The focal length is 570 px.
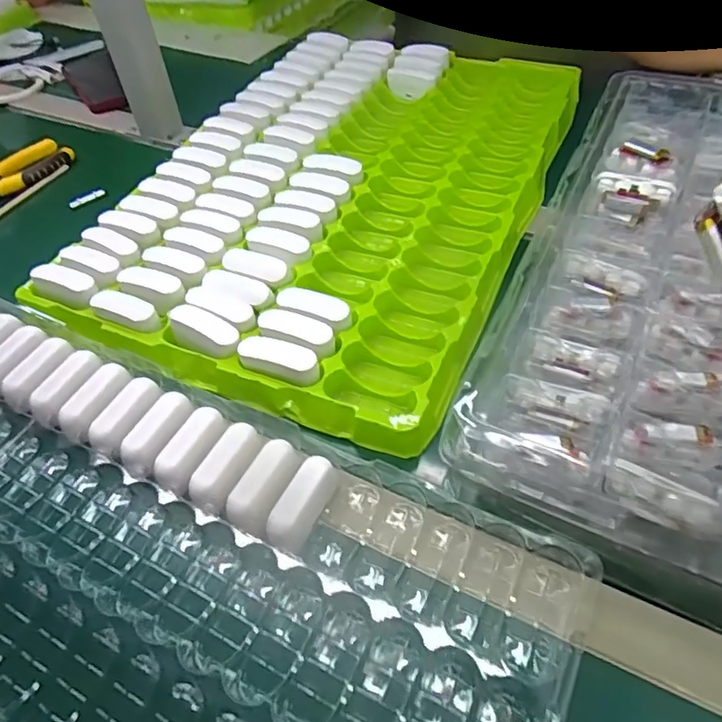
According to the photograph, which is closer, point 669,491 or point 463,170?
point 669,491

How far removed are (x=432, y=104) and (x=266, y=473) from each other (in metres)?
0.51

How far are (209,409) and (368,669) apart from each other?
7.87 inches

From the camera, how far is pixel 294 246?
1.686 ft

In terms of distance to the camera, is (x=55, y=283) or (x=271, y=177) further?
(x=271, y=177)

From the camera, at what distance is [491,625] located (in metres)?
0.32

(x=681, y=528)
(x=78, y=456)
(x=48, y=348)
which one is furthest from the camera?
(x=48, y=348)

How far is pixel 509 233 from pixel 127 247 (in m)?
0.35

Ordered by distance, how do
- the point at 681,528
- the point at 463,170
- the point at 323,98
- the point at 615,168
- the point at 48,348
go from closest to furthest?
the point at 681,528 → the point at 48,348 → the point at 615,168 → the point at 463,170 → the point at 323,98

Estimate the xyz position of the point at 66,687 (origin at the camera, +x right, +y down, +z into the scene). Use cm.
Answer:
(-16.6, 18.3, 31.8)

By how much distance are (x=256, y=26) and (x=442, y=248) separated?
642 millimetres

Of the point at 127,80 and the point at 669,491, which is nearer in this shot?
the point at 669,491

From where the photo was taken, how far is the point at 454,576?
1.124 ft

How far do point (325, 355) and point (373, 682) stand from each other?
0.728 ft

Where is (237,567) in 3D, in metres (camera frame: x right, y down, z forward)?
(-0.077, 0.129, 0.355)

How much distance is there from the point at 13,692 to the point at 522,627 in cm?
28.7

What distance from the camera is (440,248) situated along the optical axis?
1.722 feet

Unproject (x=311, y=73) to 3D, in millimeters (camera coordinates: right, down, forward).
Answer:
(-63, -365, 720)

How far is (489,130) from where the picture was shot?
628mm

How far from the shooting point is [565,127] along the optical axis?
646mm

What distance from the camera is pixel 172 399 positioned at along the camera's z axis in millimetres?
420

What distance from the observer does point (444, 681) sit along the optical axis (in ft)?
1.01

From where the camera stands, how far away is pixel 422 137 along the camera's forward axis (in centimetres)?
64.3
